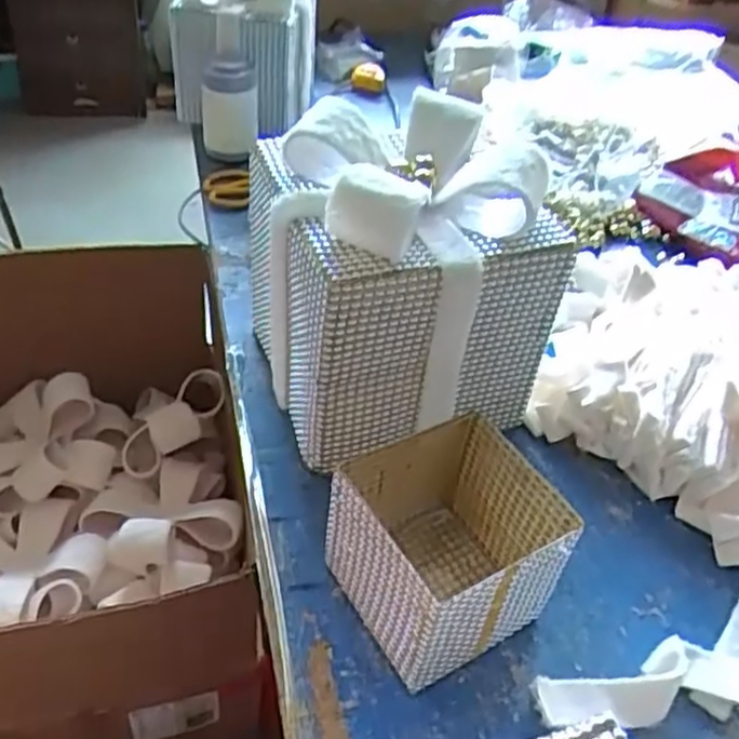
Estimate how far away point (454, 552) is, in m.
0.638
